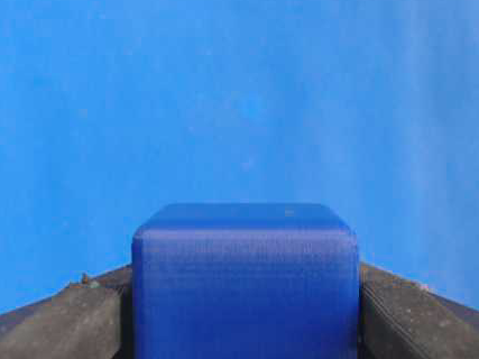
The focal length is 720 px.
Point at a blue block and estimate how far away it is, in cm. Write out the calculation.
Pixel: (245, 300)
Edges: (134, 315), (357, 315)
Size in pixels = 357 - 134 = 223 px
Physical size: about 4.1 cm
Depth = focal length * physical size / size in pixels = 720 * 4.1 / 223 = 13.2 cm
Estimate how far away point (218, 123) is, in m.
0.362
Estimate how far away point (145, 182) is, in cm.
36.4
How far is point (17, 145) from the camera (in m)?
0.360
